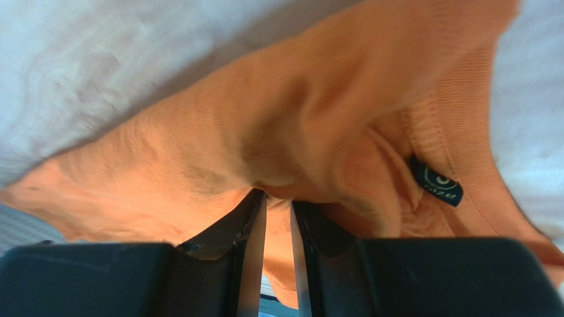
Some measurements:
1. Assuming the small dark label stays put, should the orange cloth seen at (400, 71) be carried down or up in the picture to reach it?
Down.
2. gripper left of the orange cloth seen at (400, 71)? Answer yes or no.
Yes.
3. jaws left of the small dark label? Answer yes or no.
Yes.
